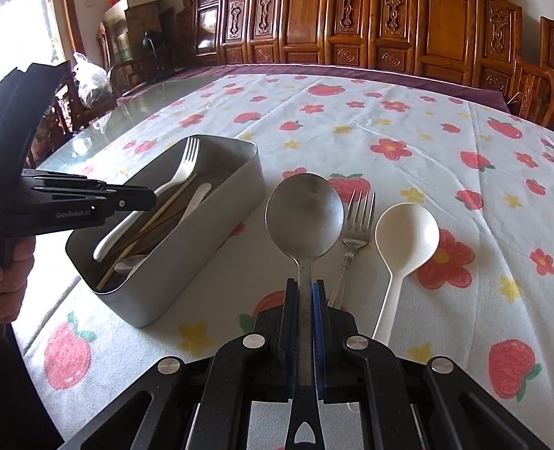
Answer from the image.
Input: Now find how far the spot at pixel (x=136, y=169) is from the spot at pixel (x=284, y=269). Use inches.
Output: approx 12.7 inches
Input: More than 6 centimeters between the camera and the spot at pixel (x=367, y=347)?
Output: yes
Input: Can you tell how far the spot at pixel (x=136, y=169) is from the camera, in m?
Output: Around 0.400 meters.
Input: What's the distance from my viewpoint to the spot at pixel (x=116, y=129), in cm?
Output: Its depth is about 59.7 centimeters.
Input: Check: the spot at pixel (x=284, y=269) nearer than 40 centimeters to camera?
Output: yes
